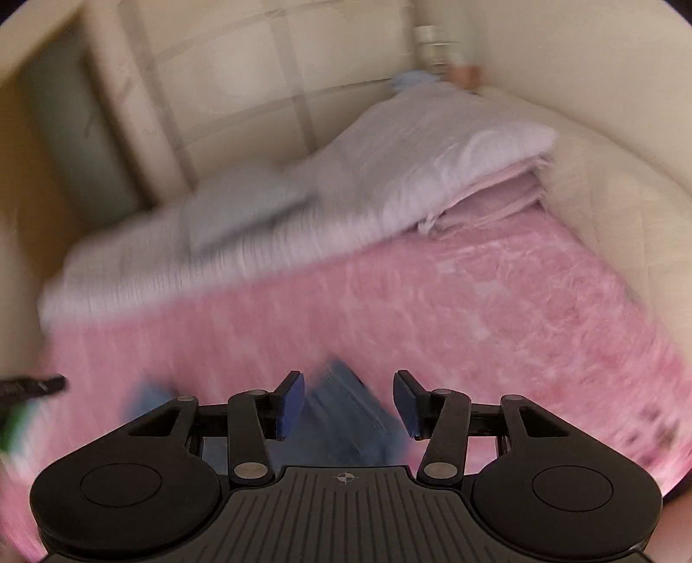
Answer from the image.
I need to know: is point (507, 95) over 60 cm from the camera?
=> Yes.
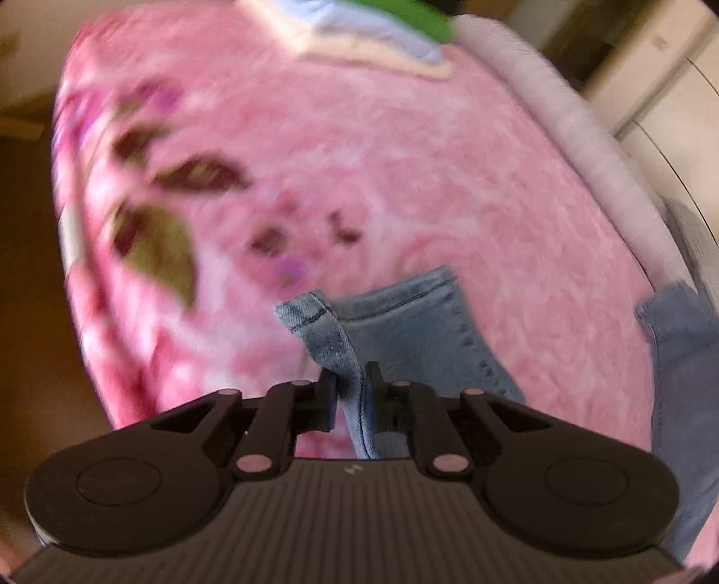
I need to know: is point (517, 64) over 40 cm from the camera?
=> Yes.
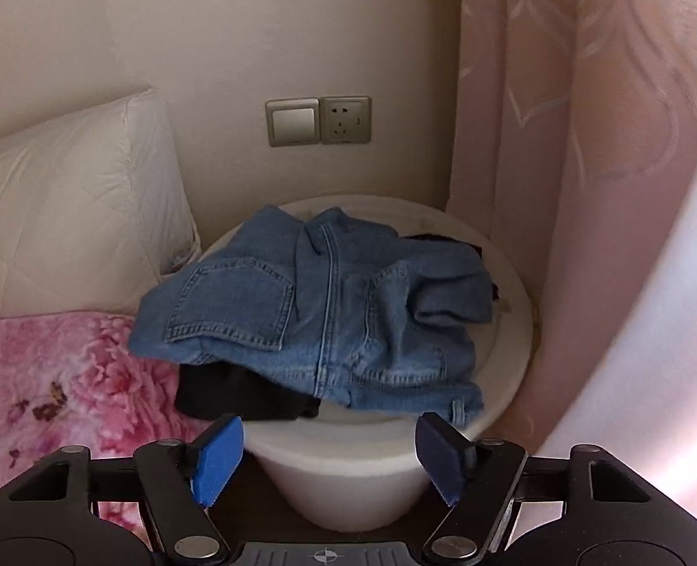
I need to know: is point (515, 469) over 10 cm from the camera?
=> No.
